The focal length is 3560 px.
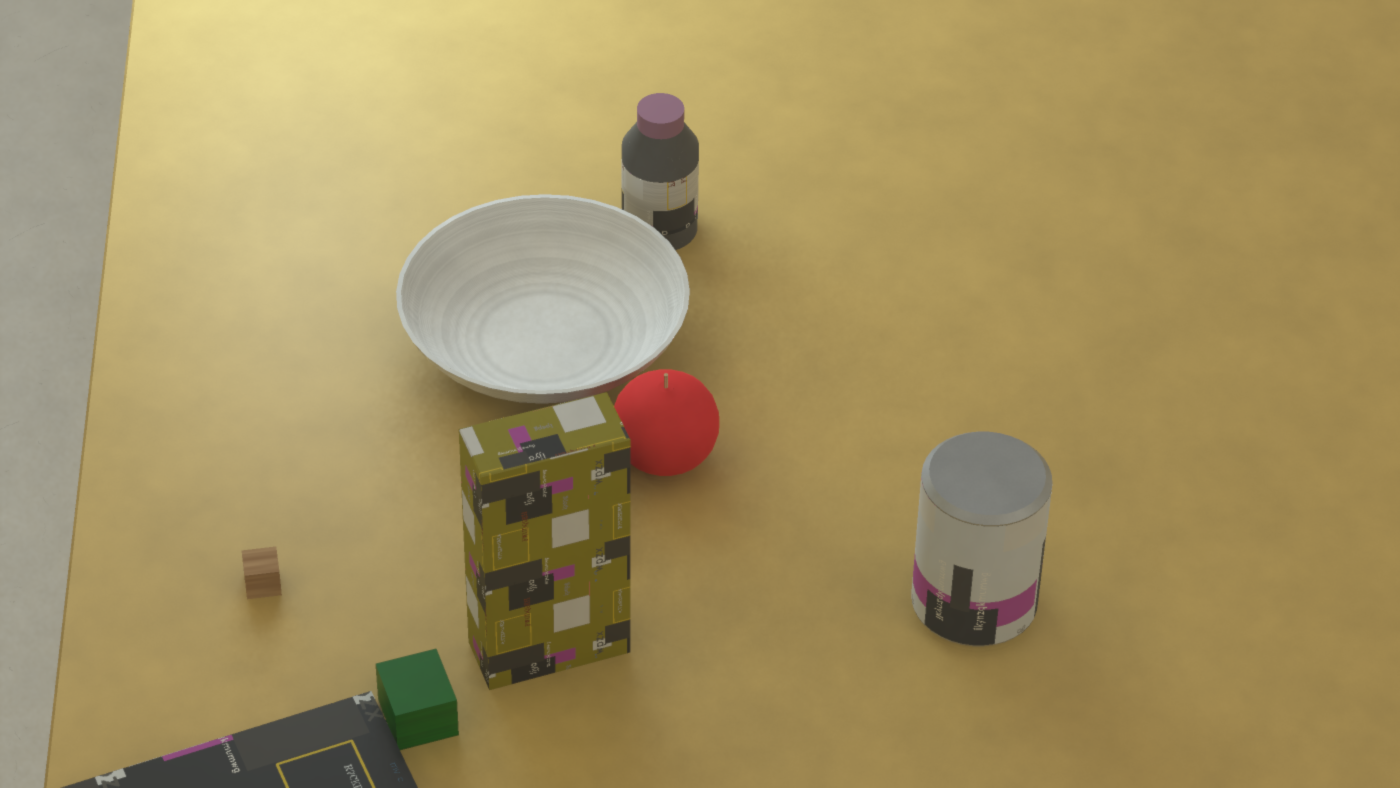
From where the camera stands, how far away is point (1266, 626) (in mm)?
2081

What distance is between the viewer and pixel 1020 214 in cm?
233.7

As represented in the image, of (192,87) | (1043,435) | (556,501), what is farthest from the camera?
(192,87)

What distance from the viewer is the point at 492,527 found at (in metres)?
1.944

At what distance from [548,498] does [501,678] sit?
141 mm

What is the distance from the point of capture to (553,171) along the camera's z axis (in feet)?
7.744

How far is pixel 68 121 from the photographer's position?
134.67 inches

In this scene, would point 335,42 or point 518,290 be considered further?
point 335,42

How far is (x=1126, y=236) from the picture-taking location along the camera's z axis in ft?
7.621

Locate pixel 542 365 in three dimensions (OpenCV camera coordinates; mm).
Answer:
(-98, -18, 2223)

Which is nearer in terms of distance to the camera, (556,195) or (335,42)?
(556,195)

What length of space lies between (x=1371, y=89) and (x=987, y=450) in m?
0.558

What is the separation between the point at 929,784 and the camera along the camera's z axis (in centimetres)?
199.3

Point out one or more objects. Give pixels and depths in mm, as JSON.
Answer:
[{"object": "block", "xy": [261, 572], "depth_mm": 2072}, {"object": "can", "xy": [980, 538], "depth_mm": 1998}]

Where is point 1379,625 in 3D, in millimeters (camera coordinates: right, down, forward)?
(397, 135, 2083)

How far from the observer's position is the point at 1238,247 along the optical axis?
231.7 cm

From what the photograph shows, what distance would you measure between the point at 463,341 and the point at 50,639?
0.847 metres

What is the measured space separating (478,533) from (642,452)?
0.644 ft
